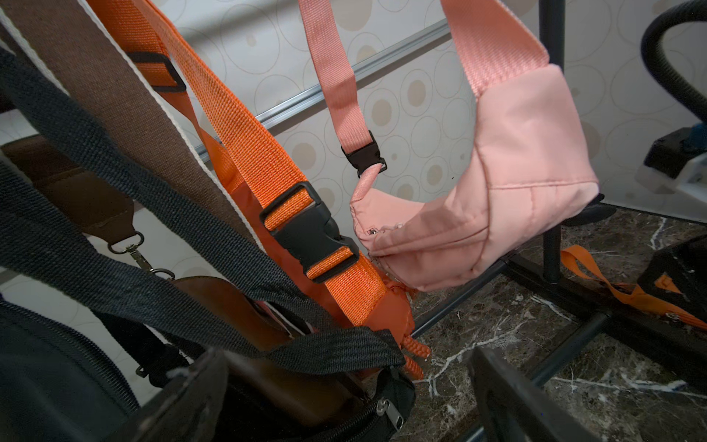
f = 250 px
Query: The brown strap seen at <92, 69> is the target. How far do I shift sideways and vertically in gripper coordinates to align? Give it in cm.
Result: It's 12.1cm to the left and 9.5cm up in the gripper's frame.
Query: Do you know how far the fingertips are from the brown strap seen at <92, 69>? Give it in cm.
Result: That's about 16.9cm.
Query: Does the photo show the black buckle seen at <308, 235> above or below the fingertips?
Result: The black buckle seen at <308, 235> appears above the fingertips in the photo.
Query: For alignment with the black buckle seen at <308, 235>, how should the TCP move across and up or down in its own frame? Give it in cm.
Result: 2.6cm to the left and 1.1cm up, roughly.
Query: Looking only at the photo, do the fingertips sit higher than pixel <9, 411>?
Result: Yes.
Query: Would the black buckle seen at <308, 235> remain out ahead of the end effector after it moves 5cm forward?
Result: yes
